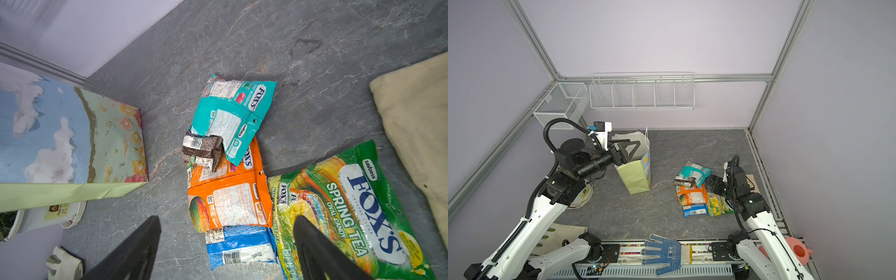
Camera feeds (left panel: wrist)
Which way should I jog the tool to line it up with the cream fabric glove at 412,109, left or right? Right, I think.
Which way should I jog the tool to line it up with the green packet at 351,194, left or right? Right, I think.
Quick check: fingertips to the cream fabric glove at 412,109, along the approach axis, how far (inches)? About 4 in along the axis.
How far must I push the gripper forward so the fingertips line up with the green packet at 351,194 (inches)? Something like 3 in.
